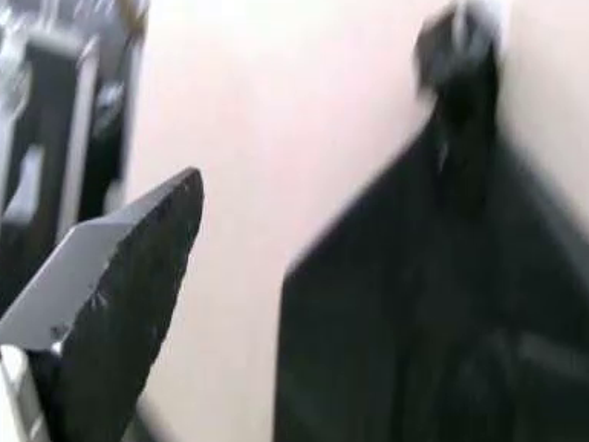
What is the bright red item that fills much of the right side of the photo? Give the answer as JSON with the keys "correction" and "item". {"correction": "It is black, not bright red", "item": "something that looks like a bag"}
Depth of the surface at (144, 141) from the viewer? 80.8 centimetres
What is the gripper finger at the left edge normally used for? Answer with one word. Grasping
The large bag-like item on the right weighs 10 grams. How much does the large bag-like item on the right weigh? It weighs 10 grams.
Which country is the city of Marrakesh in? Marrakesh is in Morocco.
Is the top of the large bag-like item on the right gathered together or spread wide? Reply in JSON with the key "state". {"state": "gathered together"}
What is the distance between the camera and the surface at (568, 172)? 33.3 centimetres
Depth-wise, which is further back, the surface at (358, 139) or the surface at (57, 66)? The surface at (57, 66)
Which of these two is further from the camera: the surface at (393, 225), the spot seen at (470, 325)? The surface at (393, 225)
